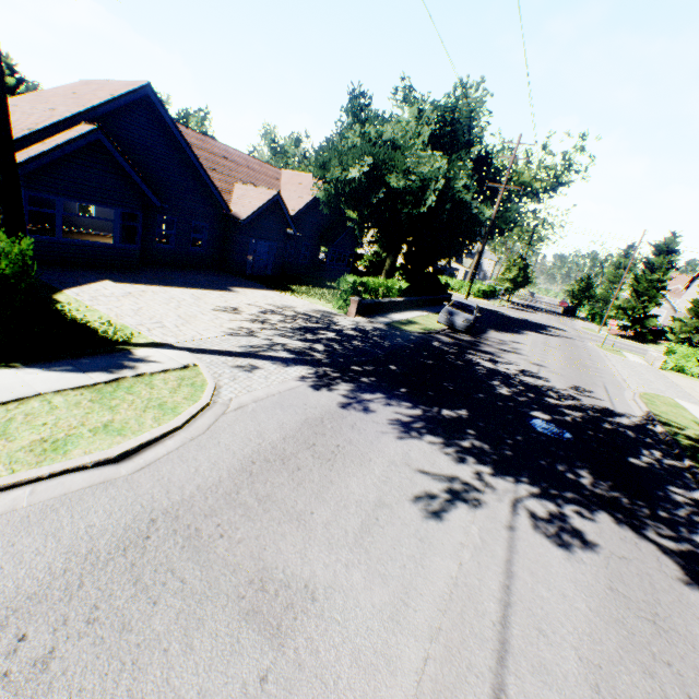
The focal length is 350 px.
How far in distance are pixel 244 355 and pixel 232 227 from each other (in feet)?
48.2

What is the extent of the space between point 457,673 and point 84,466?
15.8 feet

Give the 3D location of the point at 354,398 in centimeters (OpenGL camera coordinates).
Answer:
(12, -117, -841)

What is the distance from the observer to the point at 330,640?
3266mm

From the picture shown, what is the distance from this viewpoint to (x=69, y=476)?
4316 mm

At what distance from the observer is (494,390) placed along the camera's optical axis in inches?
453

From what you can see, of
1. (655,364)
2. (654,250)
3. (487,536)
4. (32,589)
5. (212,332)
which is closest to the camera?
(32,589)

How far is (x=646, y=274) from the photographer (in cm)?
3828

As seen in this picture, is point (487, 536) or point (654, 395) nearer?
point (487, 536)

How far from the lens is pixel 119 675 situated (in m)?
2.68

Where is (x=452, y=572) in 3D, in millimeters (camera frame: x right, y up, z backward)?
(1268, -2743, -4293)

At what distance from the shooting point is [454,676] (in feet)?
10.6

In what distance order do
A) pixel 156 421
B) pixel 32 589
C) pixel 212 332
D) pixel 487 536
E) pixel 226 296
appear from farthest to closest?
pixel 226 296 → pixel 212 332 → pixel 156 421 → pixel 487 536 → pixel 32 589

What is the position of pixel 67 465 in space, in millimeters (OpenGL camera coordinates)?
(-3528, -1453, -4367)

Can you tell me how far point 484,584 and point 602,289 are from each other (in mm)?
79991

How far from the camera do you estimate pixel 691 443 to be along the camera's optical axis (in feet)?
35.1

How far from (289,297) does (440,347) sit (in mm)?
8239

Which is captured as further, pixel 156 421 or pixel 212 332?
pixel 212 332

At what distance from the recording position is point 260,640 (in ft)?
10.3

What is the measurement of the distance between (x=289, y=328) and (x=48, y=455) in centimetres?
889

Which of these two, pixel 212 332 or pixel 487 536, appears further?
pixel 212 332

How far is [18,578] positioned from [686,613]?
7.64m

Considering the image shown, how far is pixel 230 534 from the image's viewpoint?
4.10 metres
